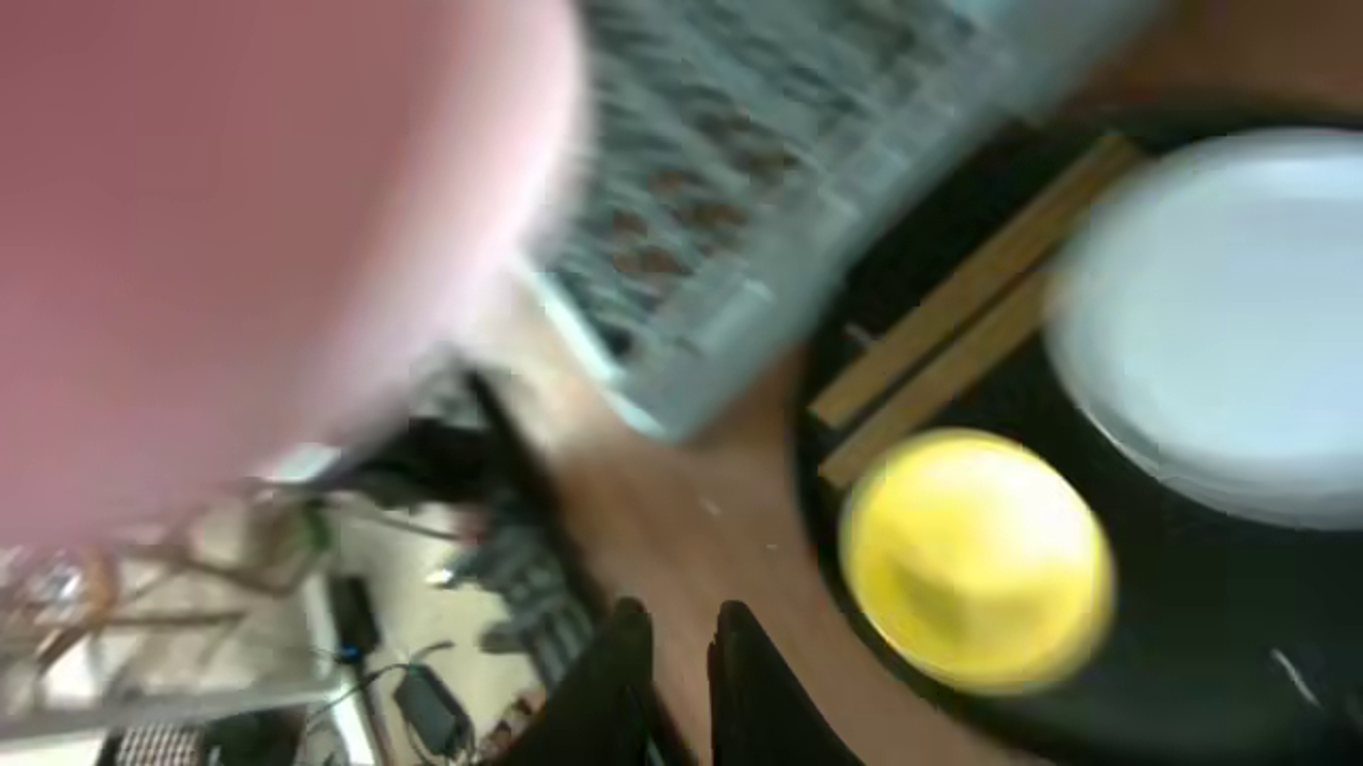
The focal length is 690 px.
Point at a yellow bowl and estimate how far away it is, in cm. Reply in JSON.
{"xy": [976, 560], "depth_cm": 38.1}
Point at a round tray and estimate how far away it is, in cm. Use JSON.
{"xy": [1219, 681], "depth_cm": 32.2}
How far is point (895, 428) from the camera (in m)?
0.425
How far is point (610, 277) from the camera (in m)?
0.554
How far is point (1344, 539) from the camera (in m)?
0.315
